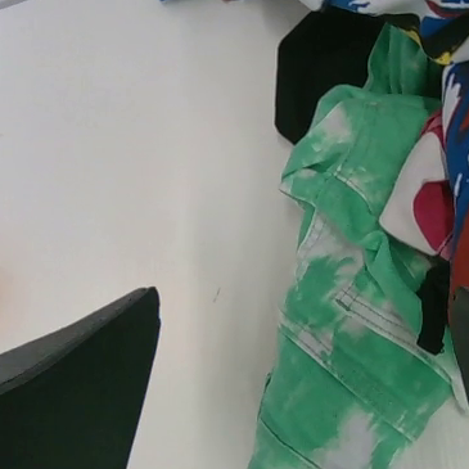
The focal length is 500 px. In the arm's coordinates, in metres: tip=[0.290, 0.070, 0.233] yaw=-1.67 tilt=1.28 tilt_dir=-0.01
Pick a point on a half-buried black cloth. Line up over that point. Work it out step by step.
Half-buried black cloth: at (320, 67)
Going straight down, the gripper lands at: (380, 365)
Offset right in the image ≈ -0.034 m
Offset up in the image ≈ 0.224 m
Image right, in the arm's axes = (cos(yaw), sin(yaw)) = (cos(-1.67), sin(-1.67)) = (-0.099, -0.995)
Image up, in the arm's axes = (-sin(yaw), cos(yaw)) = (0.995, -0.099)
Move = offset right × image right + offset up × image up = -0.034 × (-0.099, -0.995) + 0.224 × (0.995, -0.099) = (0.226, 0.012) m
Target = tip + move = (0.290, 0.070) + (0.226, 0.012) = (0.516, 0.082) m
Distance to move = √(0.226² + 0.012²) = 0.226 m
Lined up before moving (within 0.02 m)? 0.226 ≥ 0.02, so no
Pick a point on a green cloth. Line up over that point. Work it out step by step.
Green cloth: at (339, 253)
Going straight down, the gripper lands at: (380, 365)
Offset right in the image ≈ -0.021 m
Offset up in the image ≈ 0.067 m
Image right, in the arm's axes = (cos(yaw), sin(yaw)) = (cos(-1.67), sin(-1.67)) = (-0.099, -0.995)
Image up, in the arm's axes = (-sin(yaw), cos(yaw)) = (0.995, -0.099)
Move = offset right × image right + offset up × image up = -0.021 × (-0.099, -0.995) + 0.067 × (0.995, -0.099) = (0.069, 0.014) m
Target = tip + move = (0.290, 0.070) + (0.069, 0.014) = (0.359, 0.084) m
Distance to move = √(0.069² + 0.014²) = 0.070 m
Lined up before moving (within 0.02 m)? 0.070 ≥ 0.02, so no
